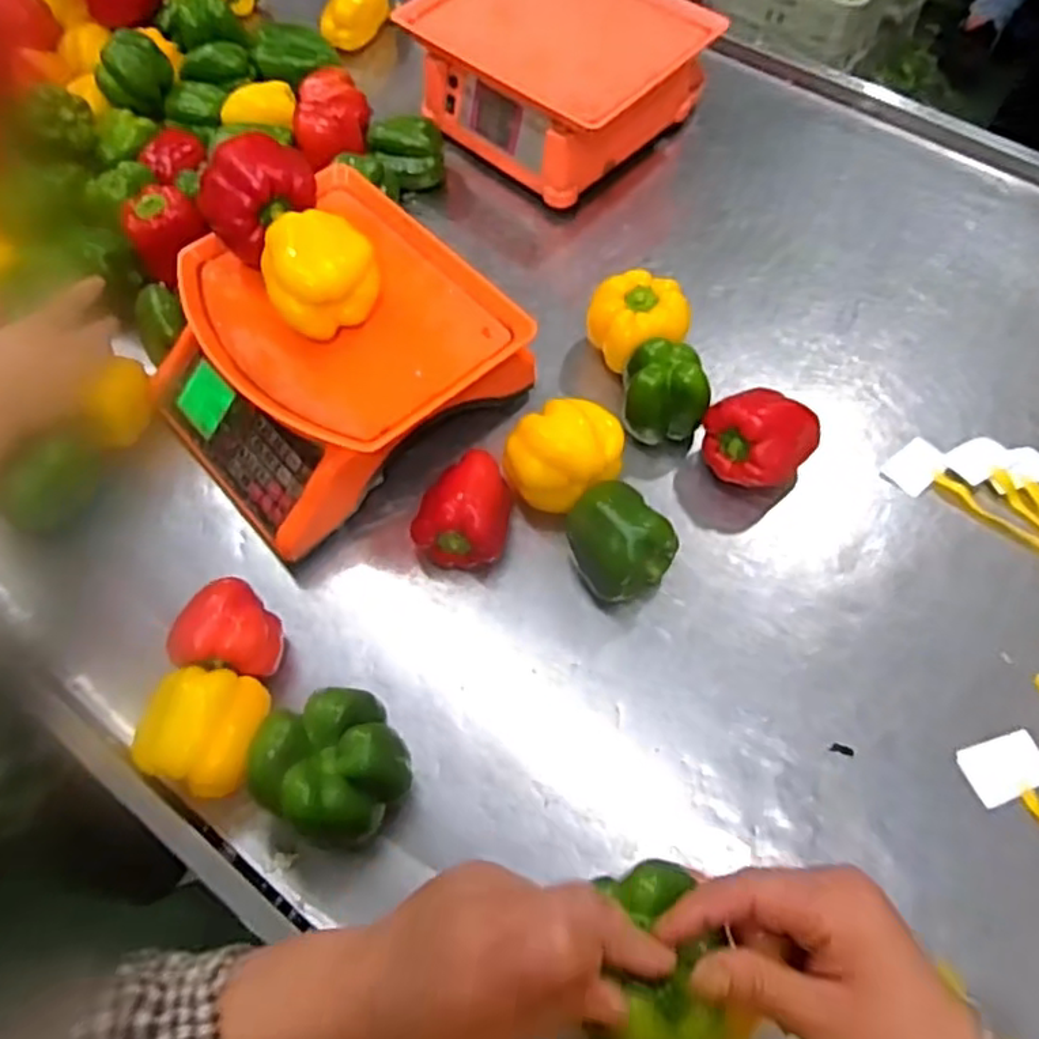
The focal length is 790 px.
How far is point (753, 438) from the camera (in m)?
0.684
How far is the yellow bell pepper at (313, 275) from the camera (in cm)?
65.8
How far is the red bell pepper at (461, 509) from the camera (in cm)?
69.6
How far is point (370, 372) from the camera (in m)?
0.674
